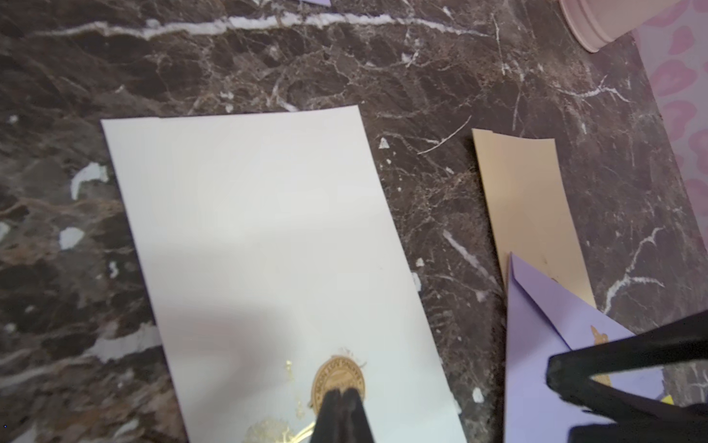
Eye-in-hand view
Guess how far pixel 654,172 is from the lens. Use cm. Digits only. 41.9
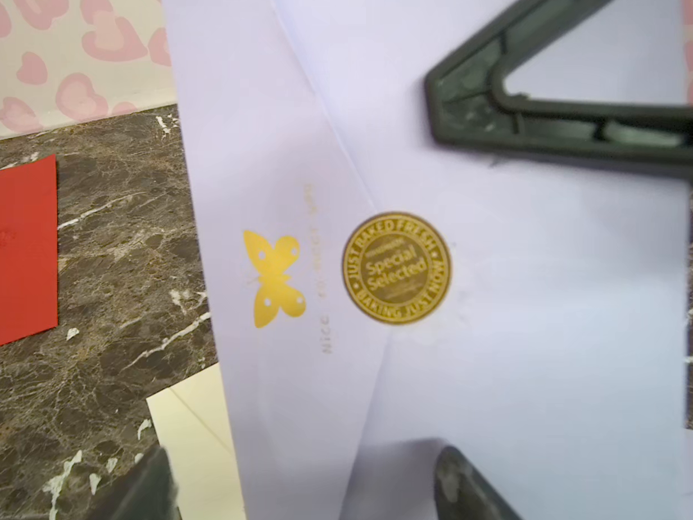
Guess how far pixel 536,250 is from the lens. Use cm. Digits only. 8.7
